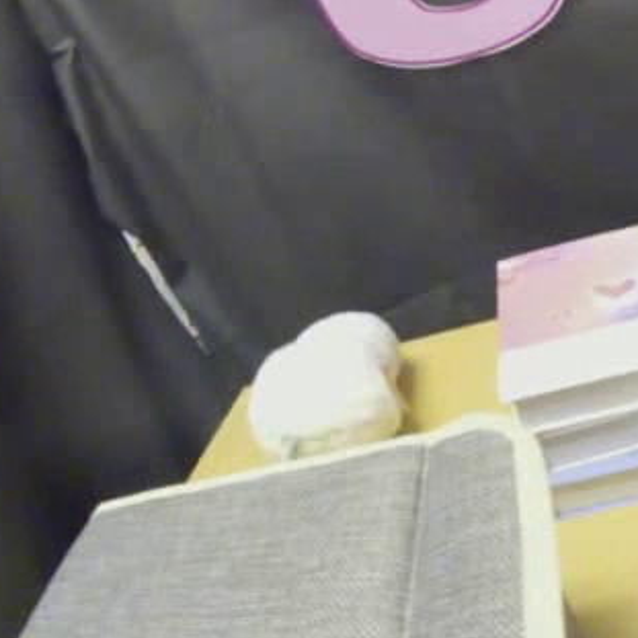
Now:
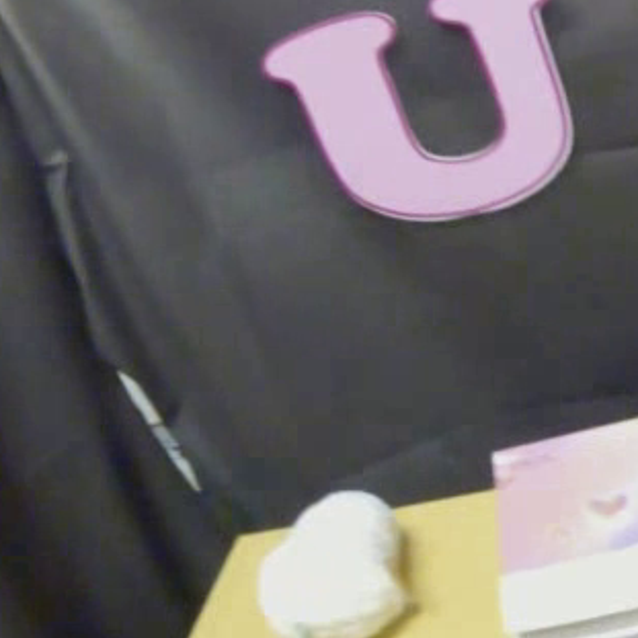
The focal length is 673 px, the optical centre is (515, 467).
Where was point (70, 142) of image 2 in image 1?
[77, 28]
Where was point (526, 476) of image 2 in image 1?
[529, 275]
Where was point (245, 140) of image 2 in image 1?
[245, 11]
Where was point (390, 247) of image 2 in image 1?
[393, 97]
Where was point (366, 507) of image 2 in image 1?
[363, 321]
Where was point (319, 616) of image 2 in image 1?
[308, 426]
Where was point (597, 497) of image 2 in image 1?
[604, 283]
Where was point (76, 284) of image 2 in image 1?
[82, 154]
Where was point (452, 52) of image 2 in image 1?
out of view
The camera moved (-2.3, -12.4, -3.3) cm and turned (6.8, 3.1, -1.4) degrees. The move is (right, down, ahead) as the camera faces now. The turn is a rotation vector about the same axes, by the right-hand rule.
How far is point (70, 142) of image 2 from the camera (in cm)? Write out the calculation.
In image 1: (77, 28)
Lens distortion: too large to triangulate
Estimated depth ≈ 57.9 cm
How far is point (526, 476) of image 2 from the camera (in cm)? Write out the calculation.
In image 1: (529, 275)
Lens distortion: too large to triangulate
Estimated depth ≈ 60.4 cm
